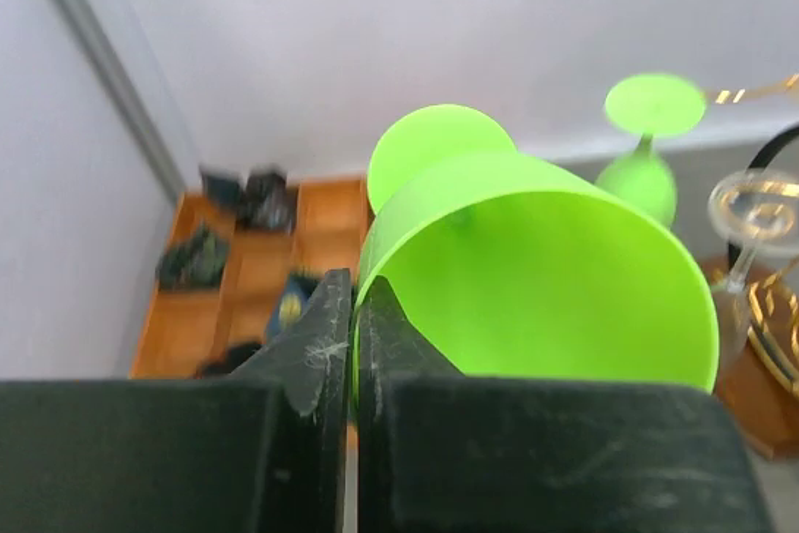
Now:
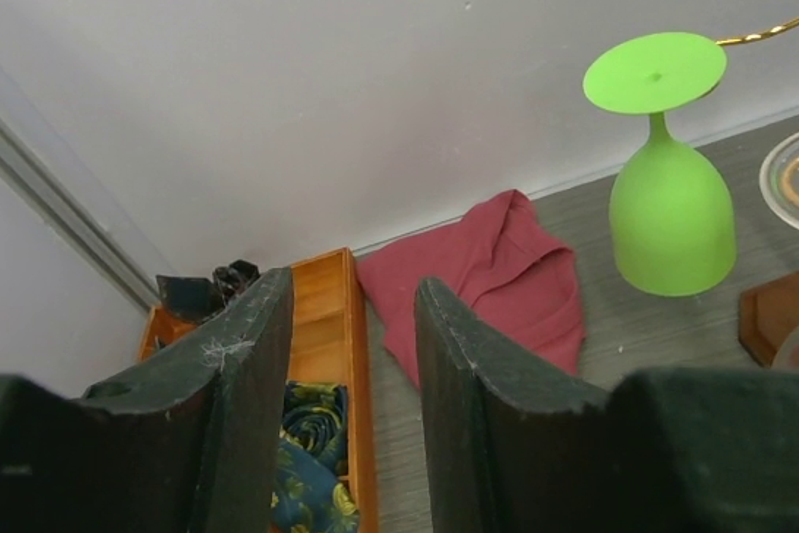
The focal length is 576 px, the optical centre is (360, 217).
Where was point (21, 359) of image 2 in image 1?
[84, 216]
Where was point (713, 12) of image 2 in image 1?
[696, 49]
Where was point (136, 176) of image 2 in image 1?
[195, 75]
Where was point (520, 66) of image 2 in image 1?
[541, 57]
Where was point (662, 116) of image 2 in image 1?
[651, 136]
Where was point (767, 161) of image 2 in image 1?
[715, 189]
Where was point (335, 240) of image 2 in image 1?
[348, 164]
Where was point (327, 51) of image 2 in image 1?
[392, 9]
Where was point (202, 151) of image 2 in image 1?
[260, 67]
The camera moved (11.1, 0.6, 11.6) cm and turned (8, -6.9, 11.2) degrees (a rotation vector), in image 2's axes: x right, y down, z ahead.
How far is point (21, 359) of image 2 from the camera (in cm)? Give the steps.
In image 1: (84, 216)
Lens distortion: small
Without the rotation = (84, 216) rotated by (-8, 6.9, -11.2) degrees = (174, 340)
Parallax in x = 174 - 21 = 153 px
Pixels from centre = 174 - 360 = -186 px
Depth = (focal length · move right - pixels from centre · move ahead) / parallax = (576 · 11.1 - (-186) · 11.6) / 153 = (6393.6 - (-2157.6)) / 153 = 8551.2 / 153 = 55.9 cm
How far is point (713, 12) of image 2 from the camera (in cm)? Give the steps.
In image 1: (696, 49)
Lens distortion: small
Without the rotation = (696, 49) rotated by (-8, 6.9, -11.2) degrees = (746, 53)
Parallax in y = 53 - 12 = 41 px
Pixels from centre = 53 - 217 = -164 px
Depth = (focal length · move down - pixels from centre · move ahead) / parallax = (576 · 0.6 - (-164) · 11.6) / 41 = (345.6 - (-1902.4)) / 41 = 2248 / 41 = 54.8 cm
